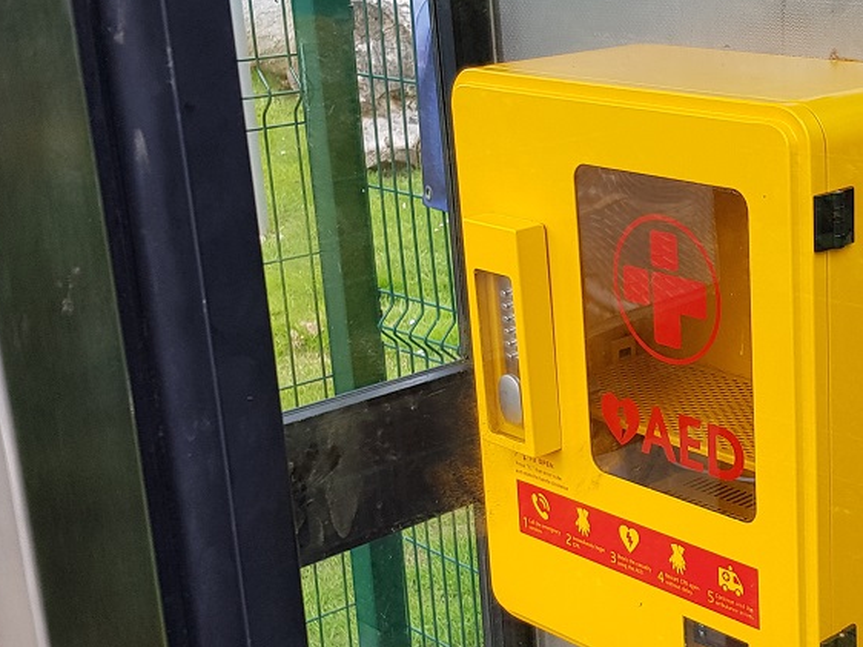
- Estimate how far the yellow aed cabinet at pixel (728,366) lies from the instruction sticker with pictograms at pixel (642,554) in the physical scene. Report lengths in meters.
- about 0.17 m
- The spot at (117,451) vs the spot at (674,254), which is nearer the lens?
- the spot at (117,451)
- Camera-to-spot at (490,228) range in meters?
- about 1.63 m
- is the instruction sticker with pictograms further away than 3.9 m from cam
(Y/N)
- N
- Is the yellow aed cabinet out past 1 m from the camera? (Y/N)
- Y
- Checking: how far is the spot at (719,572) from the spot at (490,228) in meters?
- about 0.29 m
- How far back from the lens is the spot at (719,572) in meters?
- about 1.61 m
